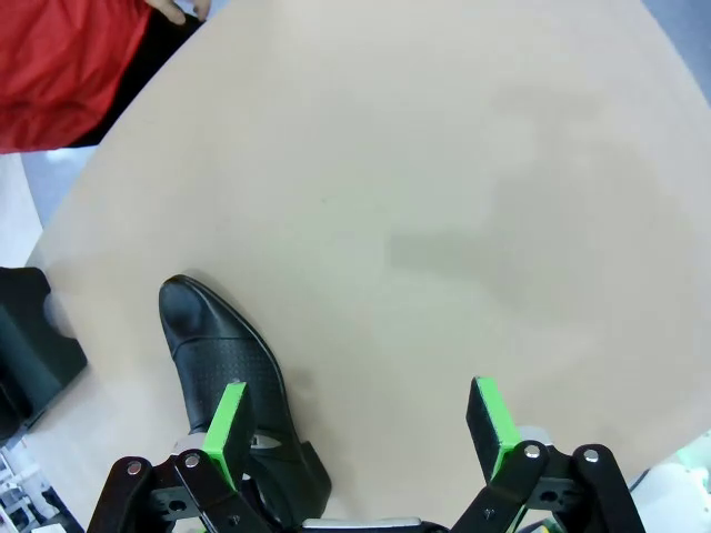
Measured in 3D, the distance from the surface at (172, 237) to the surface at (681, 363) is 49.3 cm.
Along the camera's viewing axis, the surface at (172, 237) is 37.5 cm out.
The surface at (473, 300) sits 30.5 cm from the camera.
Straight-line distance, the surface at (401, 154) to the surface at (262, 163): 12.1 cm.
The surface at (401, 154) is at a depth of 30.0 cm.
